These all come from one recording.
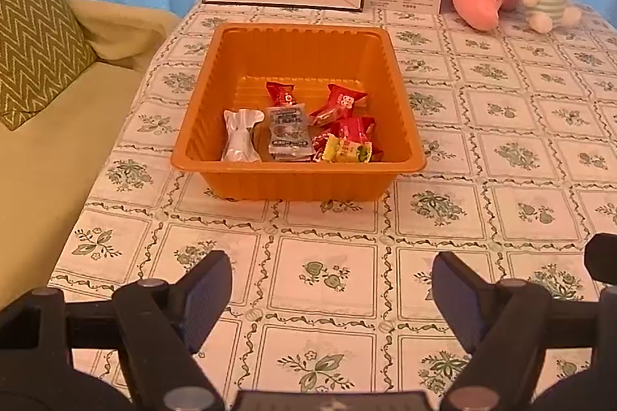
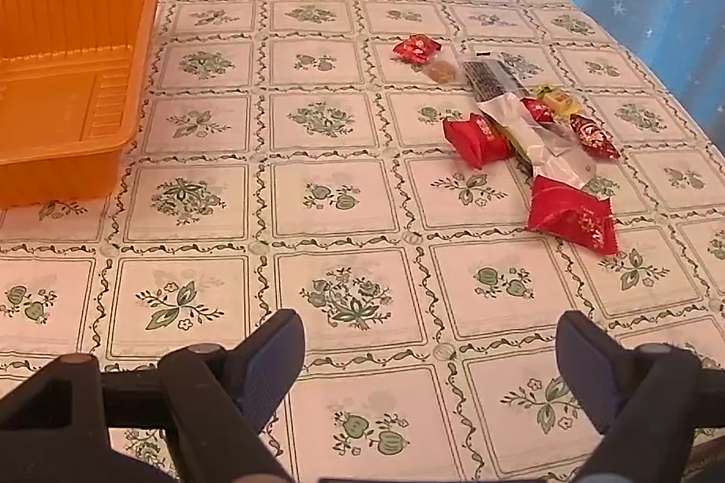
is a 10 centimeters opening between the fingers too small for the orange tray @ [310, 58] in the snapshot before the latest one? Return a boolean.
true
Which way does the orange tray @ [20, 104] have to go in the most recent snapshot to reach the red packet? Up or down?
down
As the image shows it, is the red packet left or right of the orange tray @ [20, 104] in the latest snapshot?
right
